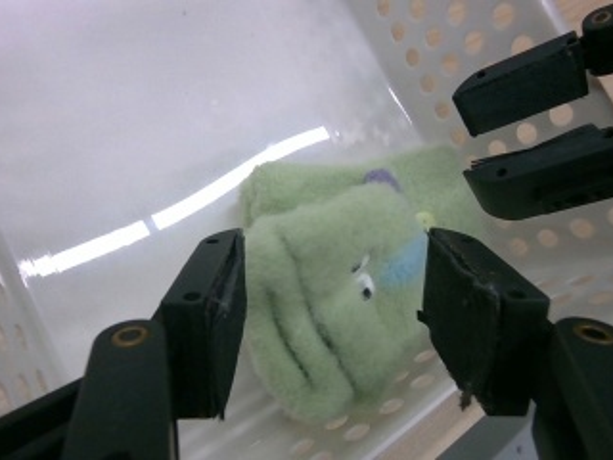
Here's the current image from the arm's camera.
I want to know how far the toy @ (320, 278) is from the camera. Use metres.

It's roughly 0.128 metres from the lens.

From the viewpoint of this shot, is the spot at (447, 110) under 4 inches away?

no

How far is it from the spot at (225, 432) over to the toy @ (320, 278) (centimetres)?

About 7.5 centimetres apart.

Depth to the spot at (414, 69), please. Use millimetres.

Maybe 210 millimetres.

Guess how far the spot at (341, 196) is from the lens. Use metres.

It's 0.141 metres away.

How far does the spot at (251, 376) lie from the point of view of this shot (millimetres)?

Roughly 163 millimetres from the viewpoint.

